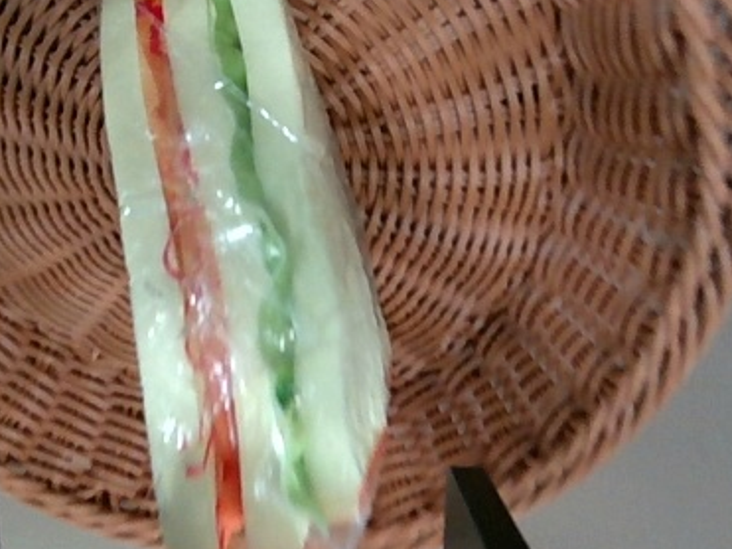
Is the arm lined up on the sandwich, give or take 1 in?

no

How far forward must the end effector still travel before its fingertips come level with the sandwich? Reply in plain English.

0.7 in.

